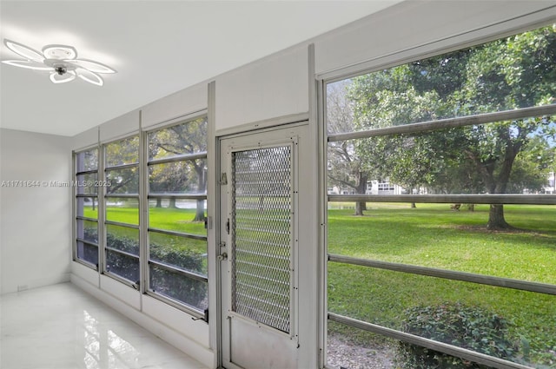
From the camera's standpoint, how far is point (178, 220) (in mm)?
3451

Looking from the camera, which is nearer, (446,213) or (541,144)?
(541,144)

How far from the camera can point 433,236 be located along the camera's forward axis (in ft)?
5.64

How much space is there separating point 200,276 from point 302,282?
1.34m

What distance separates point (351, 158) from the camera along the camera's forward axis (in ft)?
6.70

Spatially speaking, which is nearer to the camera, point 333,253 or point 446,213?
point 446,213

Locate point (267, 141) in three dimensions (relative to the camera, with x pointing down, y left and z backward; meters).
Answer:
(-0.34, 0.09, -2.44)

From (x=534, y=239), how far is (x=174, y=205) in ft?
10.4

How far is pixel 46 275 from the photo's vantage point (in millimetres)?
5461

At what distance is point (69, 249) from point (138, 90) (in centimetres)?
412

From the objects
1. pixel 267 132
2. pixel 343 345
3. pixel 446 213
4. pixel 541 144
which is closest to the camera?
pixel 541 144

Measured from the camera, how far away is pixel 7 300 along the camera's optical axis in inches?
183

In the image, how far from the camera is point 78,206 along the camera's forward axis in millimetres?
5645

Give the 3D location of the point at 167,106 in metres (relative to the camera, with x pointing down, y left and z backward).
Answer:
(-0.87, 1.23, -3.44)

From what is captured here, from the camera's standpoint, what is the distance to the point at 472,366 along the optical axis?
1.57 meters

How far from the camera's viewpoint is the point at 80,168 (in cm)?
565

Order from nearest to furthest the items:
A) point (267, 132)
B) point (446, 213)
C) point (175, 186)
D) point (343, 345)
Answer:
1. point (446, 213)
2. point (343, 345)
3. point (267, 132)
4. point (175, 186)

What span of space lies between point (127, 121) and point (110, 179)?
1031 mm

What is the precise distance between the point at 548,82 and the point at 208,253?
2.66 meters

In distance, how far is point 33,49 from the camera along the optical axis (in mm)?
2182

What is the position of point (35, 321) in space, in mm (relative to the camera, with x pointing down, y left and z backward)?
(1737, 3073, -3900)

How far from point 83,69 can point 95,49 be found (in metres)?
0.38
